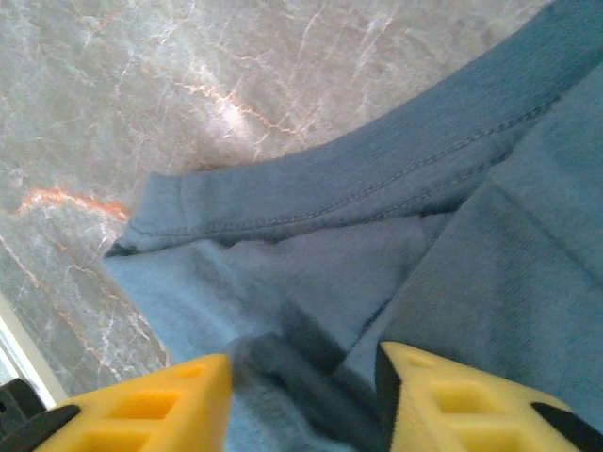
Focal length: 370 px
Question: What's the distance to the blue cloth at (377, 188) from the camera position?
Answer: Somewhere near 9.5 cm.

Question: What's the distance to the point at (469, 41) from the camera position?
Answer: Somewhere near 8.3 cm.

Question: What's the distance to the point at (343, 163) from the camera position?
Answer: Somewhere near 10.0 cm.

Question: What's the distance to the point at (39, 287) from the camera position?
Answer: Somewhere near 18.4 cm.

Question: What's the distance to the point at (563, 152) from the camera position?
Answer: Somewhere near 7.3 cm.

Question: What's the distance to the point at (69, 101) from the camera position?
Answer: Somewhere near 14.4 cm.

